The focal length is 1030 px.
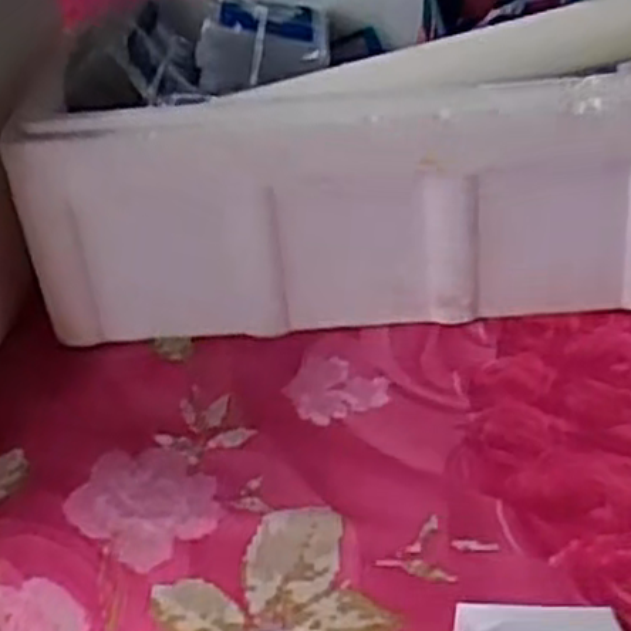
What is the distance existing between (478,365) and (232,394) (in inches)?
5.82

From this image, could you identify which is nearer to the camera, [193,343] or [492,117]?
[492,117]

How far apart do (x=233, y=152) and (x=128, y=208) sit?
2.76 inches

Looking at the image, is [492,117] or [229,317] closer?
[492,117]

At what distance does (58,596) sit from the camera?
1.656 feet

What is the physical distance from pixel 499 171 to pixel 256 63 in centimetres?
19.7

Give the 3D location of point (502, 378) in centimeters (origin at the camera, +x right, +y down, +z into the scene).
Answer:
(11.0, 3.7, 60.1)

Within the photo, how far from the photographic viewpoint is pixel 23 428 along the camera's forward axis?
0.598 metres

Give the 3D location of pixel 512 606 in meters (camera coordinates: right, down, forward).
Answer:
(0.090, 0.132, 0.467)

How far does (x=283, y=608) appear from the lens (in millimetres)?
488

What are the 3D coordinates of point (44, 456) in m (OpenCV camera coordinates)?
(-0.152, 0.079, 0.583)

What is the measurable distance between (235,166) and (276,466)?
16.8 centimetres

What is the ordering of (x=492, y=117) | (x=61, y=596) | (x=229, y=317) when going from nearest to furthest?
1. (x=61, y=596)
2. (x=492, y=117)
3. (x=229, y=317)

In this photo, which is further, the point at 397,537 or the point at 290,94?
the point at 290,94

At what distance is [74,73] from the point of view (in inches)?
25.52

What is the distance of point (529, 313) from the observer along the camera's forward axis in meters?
0.640

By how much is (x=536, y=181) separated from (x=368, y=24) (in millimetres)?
255

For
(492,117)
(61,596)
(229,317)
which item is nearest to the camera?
(61,596)

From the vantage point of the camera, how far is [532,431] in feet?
1.859

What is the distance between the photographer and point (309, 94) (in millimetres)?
582

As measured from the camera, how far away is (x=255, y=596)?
49.5 centimetres

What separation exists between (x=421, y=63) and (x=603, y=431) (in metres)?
0.229

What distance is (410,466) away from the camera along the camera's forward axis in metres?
0.553
